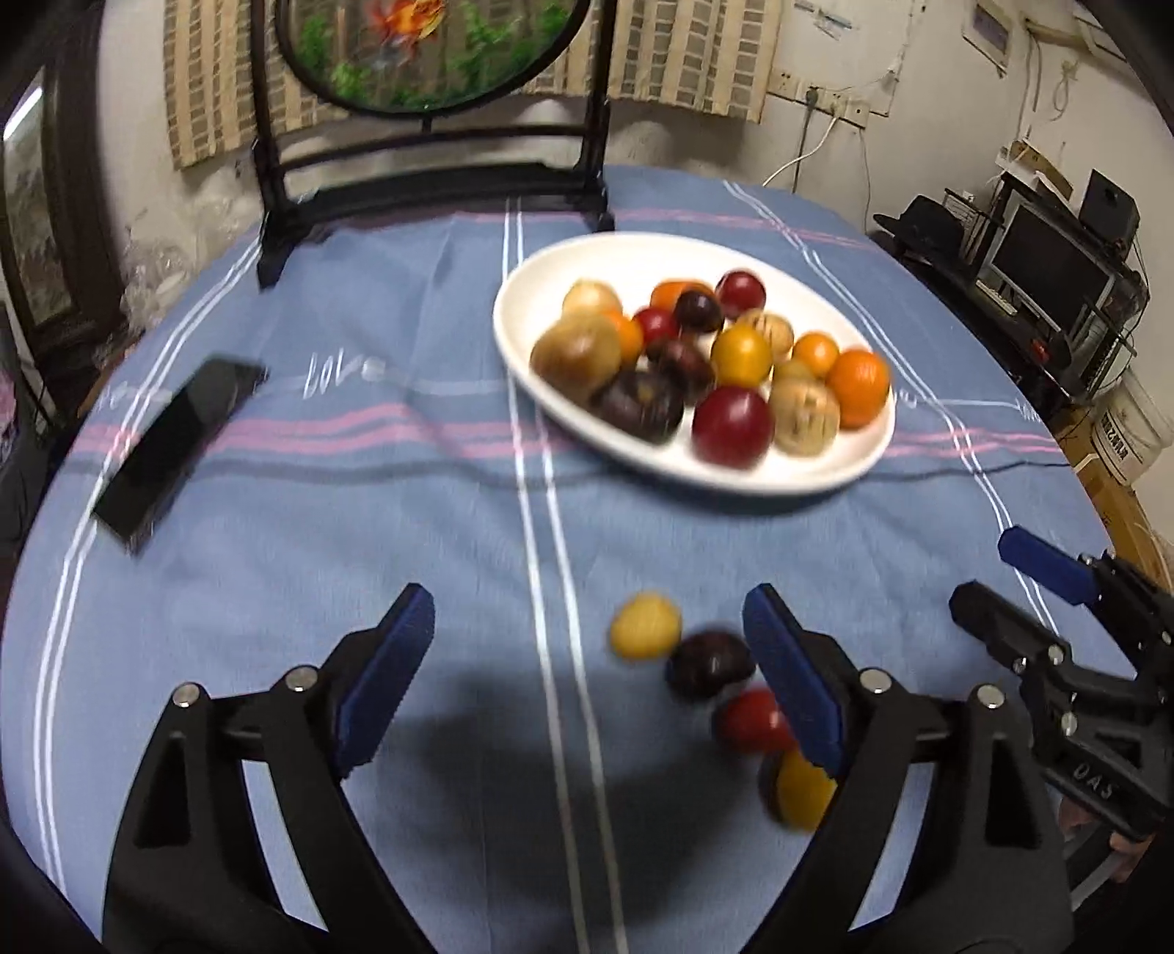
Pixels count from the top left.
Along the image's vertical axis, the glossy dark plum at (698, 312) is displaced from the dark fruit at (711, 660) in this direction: up.
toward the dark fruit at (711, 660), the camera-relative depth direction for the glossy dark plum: closer
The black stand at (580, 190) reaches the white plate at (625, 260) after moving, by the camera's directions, 0.036 meters to the right, 0.131 meters down and 0.090 meters back.
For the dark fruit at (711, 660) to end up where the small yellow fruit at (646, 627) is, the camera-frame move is 0.023 meters to the left, 0.011 meters up and 0.008 meters forward.
